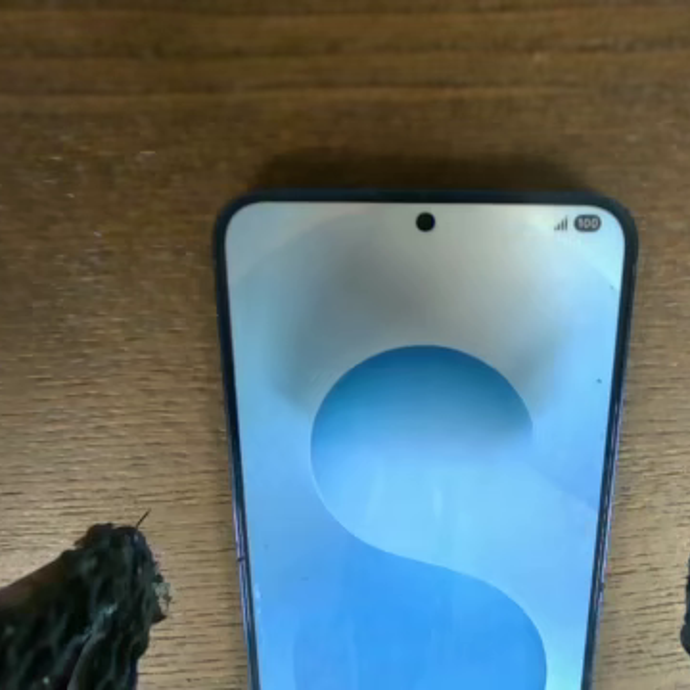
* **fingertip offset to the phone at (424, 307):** 0.1 cm left, 2.7 cm up, 3.7 cm forward
